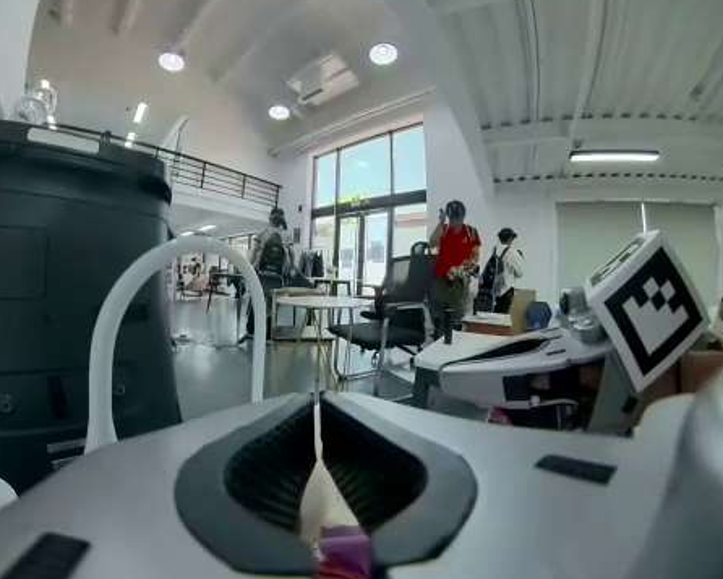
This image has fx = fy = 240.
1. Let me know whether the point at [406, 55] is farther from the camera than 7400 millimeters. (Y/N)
N.
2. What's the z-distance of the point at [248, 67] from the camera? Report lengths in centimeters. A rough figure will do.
351
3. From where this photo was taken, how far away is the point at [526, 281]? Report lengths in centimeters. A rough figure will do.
395
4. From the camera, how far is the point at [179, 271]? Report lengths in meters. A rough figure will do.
4.43
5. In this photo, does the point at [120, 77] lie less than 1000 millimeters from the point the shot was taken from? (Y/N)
N.
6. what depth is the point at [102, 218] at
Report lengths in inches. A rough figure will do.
11
